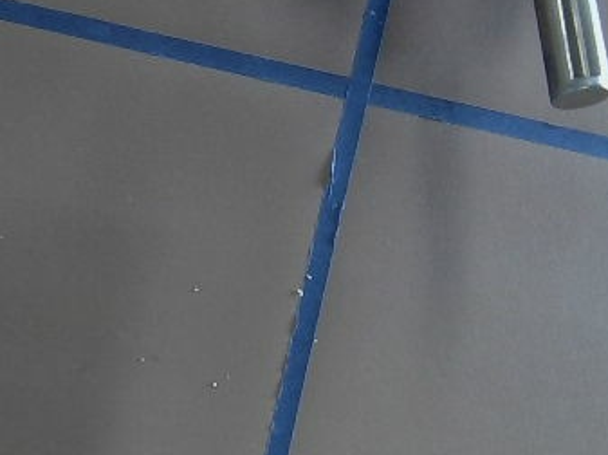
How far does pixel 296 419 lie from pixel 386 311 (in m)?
0.064

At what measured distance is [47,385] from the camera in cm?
36.0

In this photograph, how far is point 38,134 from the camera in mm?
369

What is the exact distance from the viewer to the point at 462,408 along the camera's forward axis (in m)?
0.384

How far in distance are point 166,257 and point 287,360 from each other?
0.235ft

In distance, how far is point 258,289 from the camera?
37.6 centimetres

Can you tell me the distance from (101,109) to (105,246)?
0.204 feet

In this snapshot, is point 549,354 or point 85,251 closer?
point 85,251

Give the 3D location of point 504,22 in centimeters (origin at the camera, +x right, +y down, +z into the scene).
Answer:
(9.1, -9.3, 40.2)

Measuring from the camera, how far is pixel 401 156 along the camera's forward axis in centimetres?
39.0

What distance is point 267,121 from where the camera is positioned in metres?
0.383

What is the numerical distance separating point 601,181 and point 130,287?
22.0 centimetres

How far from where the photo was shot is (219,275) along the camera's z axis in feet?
1.228

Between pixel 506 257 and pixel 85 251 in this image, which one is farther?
pixel 506 257

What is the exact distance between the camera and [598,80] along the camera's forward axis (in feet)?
0.915

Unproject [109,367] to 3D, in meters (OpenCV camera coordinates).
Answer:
(-0.087, 0.063, 0.364)

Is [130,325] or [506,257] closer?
[130,325]

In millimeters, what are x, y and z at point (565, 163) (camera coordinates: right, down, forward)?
(118, -29, 401)

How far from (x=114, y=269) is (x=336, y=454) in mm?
130

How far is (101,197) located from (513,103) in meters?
0.193

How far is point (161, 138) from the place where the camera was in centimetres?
37.6
